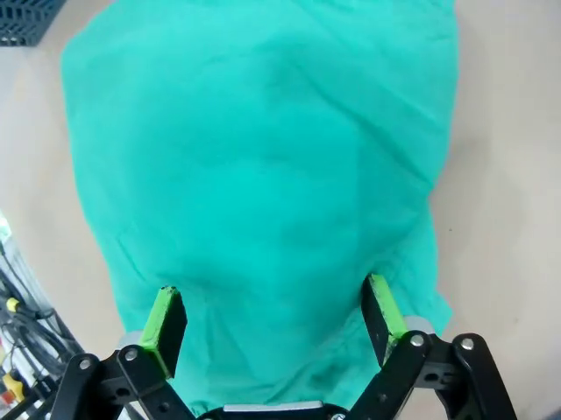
Is the separation between the green shorts at (262, 176) and the camera under 10 inches? (Y/N) Answer: Y
Give the 3D distance separating pixel (88, 262) and the green shorts at (262, 176). Answer: About 9.2 inches apart.
So how far is pixel (416, 206) from pixel (110, 96)? Answer: They're about 5.9 inches apart.
Which sits in front relative to the camera, pixel (416, 206) or pixel (185, 381)? Answer: The nearer one is pixel (416, 206).
In this picture, how far from the camera is pixel (88, 262)? Answer: 10.3 inches from the camera.
When you look at this photo, can you tell me which of the two, pixel (12, 304) or pixel (240, 58), is positioned farther away from the camera that took it? Answer: Pixel (12, 304) is farther.
For this image, determine the depth of pixel (111, 114). Answer: The camera is 5.2 inches from pixel (111, 114).
Distance of pixel (110, 96) from the lens? Answer: That's 5.1 inches.
